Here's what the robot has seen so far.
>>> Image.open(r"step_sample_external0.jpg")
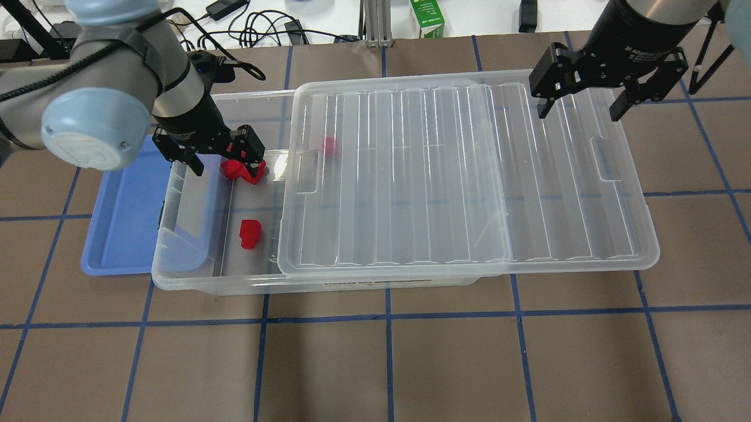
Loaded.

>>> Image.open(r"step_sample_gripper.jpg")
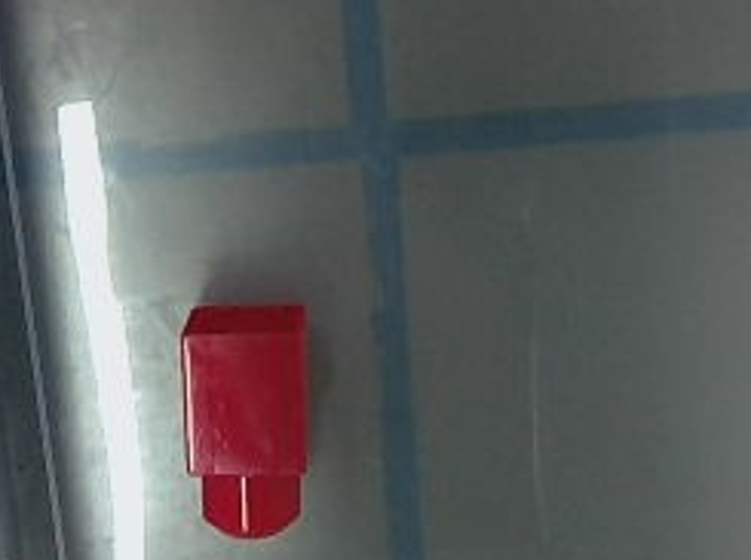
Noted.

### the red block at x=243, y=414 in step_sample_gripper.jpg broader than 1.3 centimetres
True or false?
true

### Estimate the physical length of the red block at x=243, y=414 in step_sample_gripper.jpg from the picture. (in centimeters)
6.4 centimetres

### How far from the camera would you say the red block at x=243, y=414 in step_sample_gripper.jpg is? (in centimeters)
37.9 centimetres

